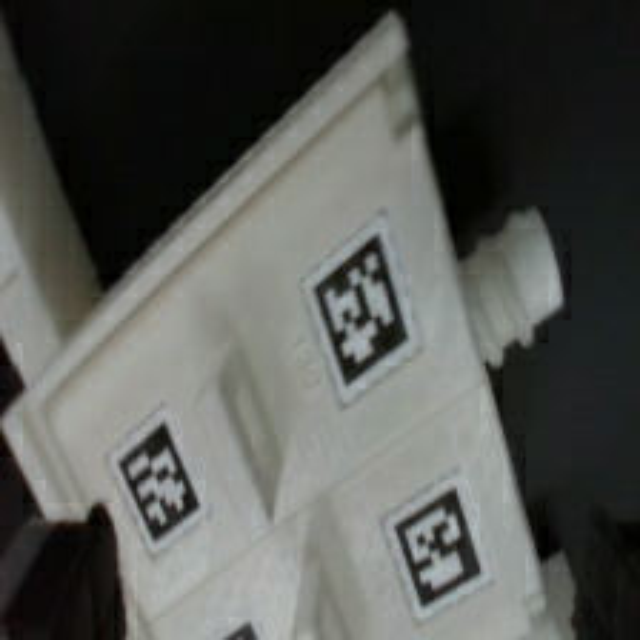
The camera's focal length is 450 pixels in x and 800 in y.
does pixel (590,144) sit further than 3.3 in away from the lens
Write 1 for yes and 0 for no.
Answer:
1
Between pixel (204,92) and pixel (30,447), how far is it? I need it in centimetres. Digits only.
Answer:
9.1
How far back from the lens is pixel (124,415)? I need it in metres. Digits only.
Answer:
0.142
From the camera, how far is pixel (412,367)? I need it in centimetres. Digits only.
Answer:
12.6
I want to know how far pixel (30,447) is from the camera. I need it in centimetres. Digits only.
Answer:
14.4
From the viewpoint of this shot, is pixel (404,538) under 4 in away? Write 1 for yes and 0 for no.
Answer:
0
